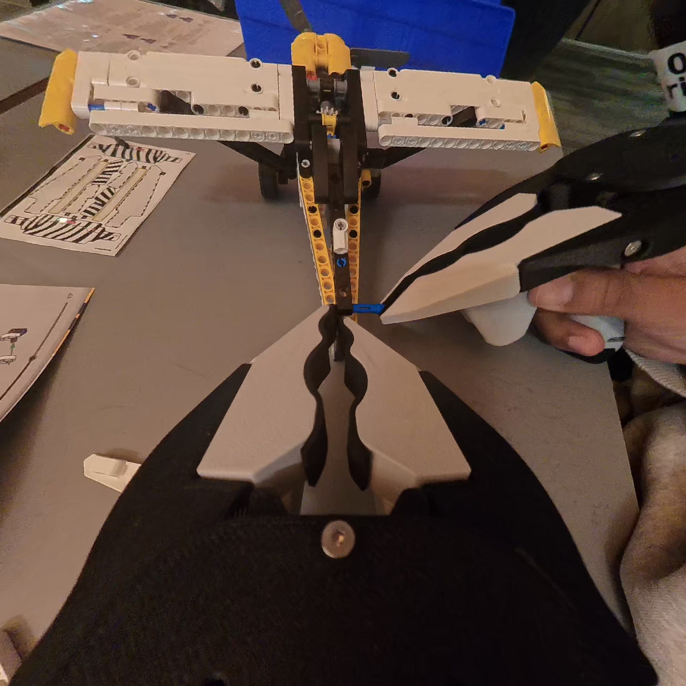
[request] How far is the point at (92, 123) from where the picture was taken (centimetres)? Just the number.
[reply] 14.4
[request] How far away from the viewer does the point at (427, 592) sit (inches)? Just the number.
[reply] 1.7
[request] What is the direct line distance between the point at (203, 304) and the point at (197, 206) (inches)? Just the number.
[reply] 4.2
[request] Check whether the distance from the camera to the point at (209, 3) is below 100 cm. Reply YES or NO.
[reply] NO
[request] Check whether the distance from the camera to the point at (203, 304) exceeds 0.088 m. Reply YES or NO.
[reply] YES
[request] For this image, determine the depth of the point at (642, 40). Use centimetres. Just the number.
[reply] 273.6
